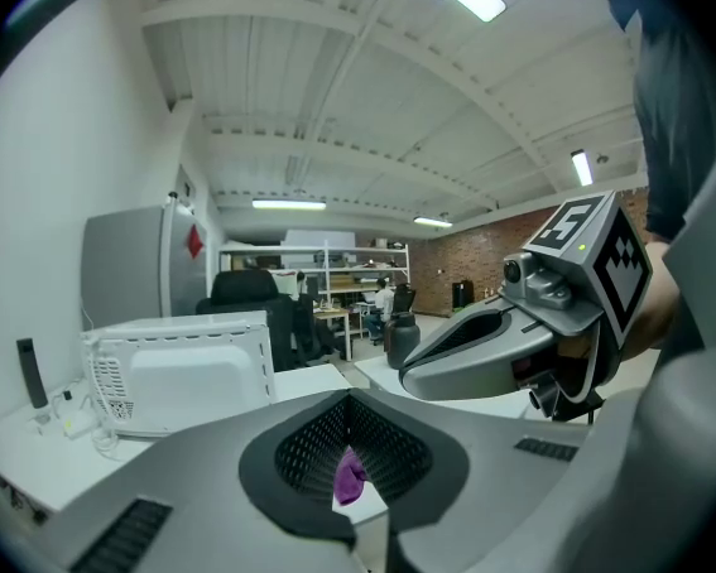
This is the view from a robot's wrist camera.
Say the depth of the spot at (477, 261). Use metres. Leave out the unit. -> 4.482
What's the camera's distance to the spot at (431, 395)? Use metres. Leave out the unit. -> 0.108
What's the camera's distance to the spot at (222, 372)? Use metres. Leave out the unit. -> 0.290
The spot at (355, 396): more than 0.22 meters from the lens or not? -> no
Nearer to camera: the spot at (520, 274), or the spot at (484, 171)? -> spot at (520, 274)
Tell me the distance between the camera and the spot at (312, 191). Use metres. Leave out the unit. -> 3.417
